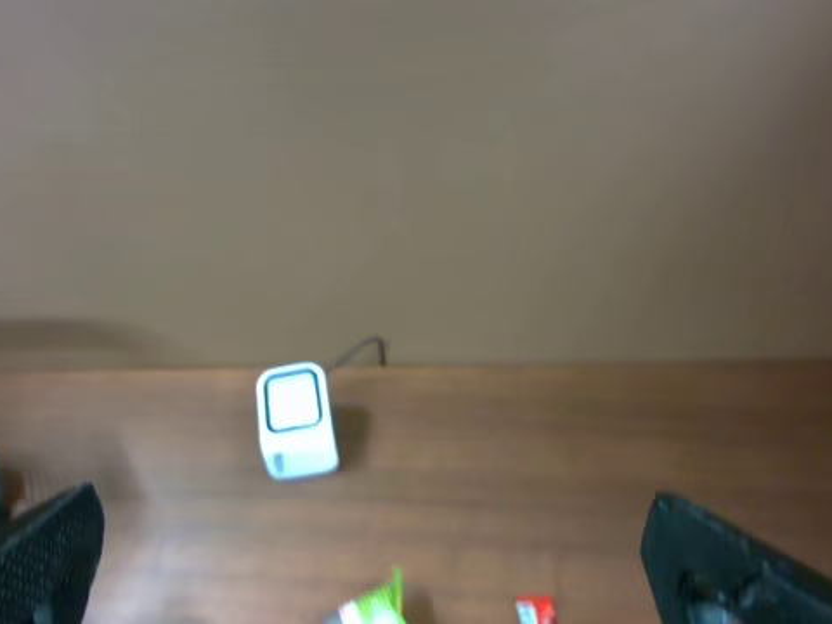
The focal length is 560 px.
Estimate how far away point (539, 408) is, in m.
0.751
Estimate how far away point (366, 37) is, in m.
0.552
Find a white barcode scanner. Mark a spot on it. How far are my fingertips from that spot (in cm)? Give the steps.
Where the fingertips would meet: at (371, 516), depth ~ 9.5 cm
White barcode scanner: at (292, 389), depth ~ 72.2 cm
Ahead = object depth - fingertip depth = 72.2 - 9.5 = 62.7 cm
Right of the fingertips ~ -10.3 cm
Down from the fingertips ~ 6.6 cm
Straight-line distance = sqrt(ahead**2 + right**2 + down**2) = sqrt(62.7**2 + (-10.3)**2 + 6.6**2) = 63.9 cm
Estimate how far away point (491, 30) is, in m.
0.536
